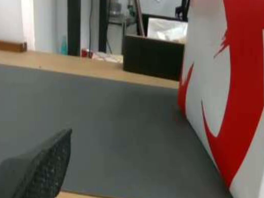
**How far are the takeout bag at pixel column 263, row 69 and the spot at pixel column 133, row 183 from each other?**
Approx. 155 millimeters.

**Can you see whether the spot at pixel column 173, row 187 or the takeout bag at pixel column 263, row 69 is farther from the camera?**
The spot at pixel column 173, row 187.

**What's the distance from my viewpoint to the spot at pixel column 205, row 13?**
Approx. 314 millimeters.

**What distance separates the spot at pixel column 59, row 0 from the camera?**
Approx. 1028 millimeters.

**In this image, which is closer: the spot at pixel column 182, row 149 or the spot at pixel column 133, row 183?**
The spot at pixel column 133, row 183.

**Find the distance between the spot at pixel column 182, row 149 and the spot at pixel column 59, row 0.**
Approx. 846 millimeters.

